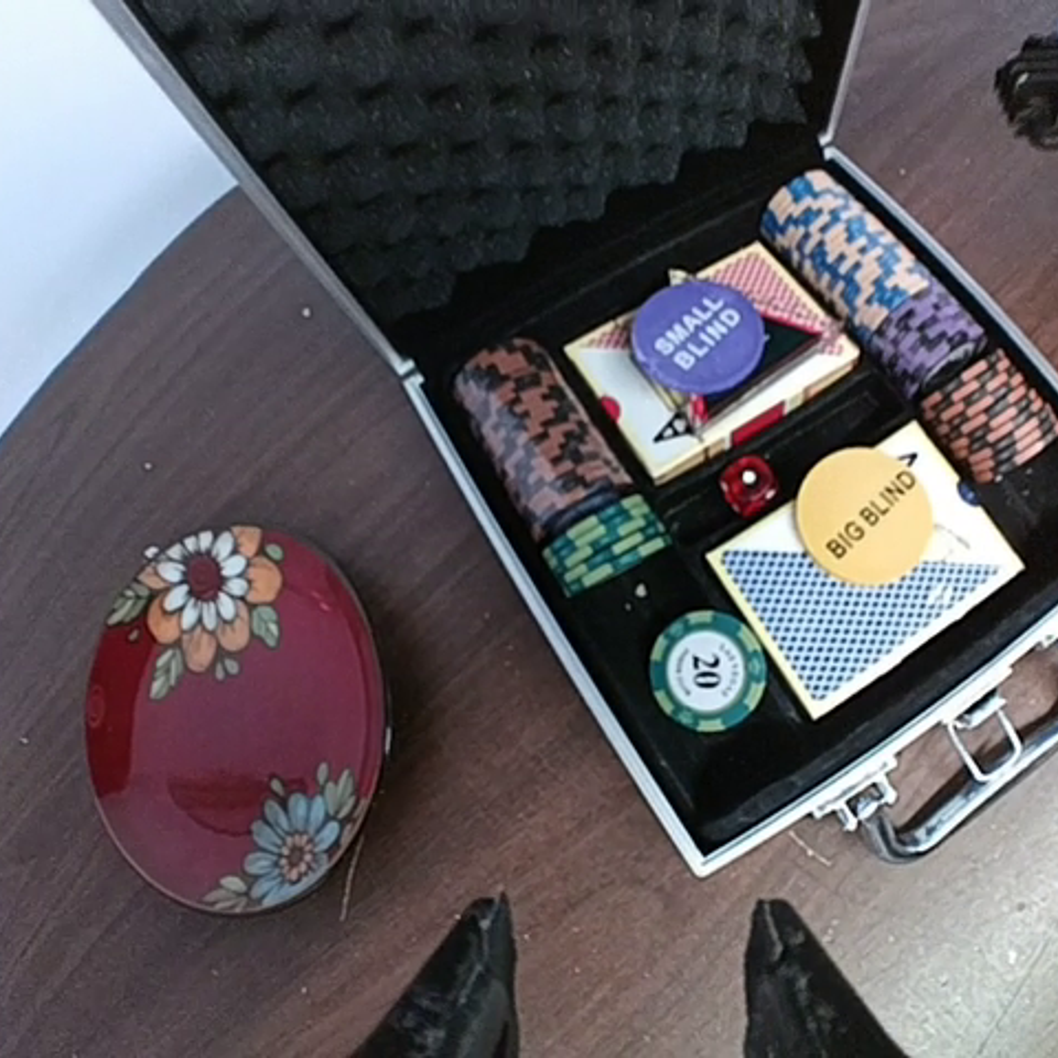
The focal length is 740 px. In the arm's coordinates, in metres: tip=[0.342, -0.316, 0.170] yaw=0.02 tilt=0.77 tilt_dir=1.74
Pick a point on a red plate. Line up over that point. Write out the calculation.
Red plate: at (236, 693)
Spot straight below the gripper: (687, 865)
Error right in the image ≈ -0.181 m
Error up in the image ≈ 0.055 m
Image right, in the arm's axes = (cos(yaw), sin(yaw)) = (cos(0.02), sin(0.02)) = (1.000, 0.020)
Image up, in the arm's axes = (-sin(yaw), cos(yaw)) = (-0.020, 1.000)
Move = error right * image right + error up * image up = -0.181 * (1.000, 0.020) + 0.055 * (-0.020, 1.000) = (-0.182, 0.051) m
Target = tip + move = (0.342, -0.316) + (-0.182, 0.051) = (0.160, -0.265) m
Distance to move = sqrt((-0.182)^2 + 0.051^2) = 0.189 m
Lined up to begin with (within 0.02 m)? 0.189 >= 0.02, so no
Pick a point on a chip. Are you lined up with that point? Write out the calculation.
Chip: at (706, 660)
Spot straight below the gripper: (687, 865)
Error right in the image ≈ 0.005 m
Error up in the image ≈ 0.066 m
Image right, in the arm's axes = (cos(yaw), sin(yaw)) = (cos(0.02), sin(0.02)) = (1.000, 0.020)
Image up, in the arm's axes = (-sin(yaw), cos(yaw)) = (-0.020, 1.000)
Move = error right * image right + error up * image up = 0.005 * (1.000, 0.020) + 0.066 * (-0.020, 1.000) = (0.004, 0.066) m
Target = tip + move = (0.342, -0.316) + (0.004, 0.066) = (0.346, -0.250) m
Distance to move = sqrt(0.004^2 + 0.066^2) = 0.066 m
Lined up (within 0.02 m)? 0.066 >= 0.02, so no
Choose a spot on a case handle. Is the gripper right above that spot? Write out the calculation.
Case handle: at (893, 843)
Spot straight below the gripper: (687, 865)
Error right in the image ≈ 0.065 m
Error up in the image ≈ 0.003 m
Image right, in the arm's axes = (cos(yaw), sin(yaw)) = (cos(0.02), sin(0.02)) = (1.000, 0.020)
Image up, in the arm's axes = (-sin(yaw), cos(yaw)) = (-0.020, 1.000)
Move = error right * image right + error up * image up = 0.065 * (1.000, 0.020) + 0.003 * (-0.020, 1.000) = (0.065, 0.004) m
Target = tip + move = (0.342, -0.316) + (0.065, 0.004) = (0.407, -0.312) m
Distance to move = sqrt(0.065^2 + 0.004^2) = 0.065 m
Lined up (within 0.02 m)? 0.065 >= 0.02, so no
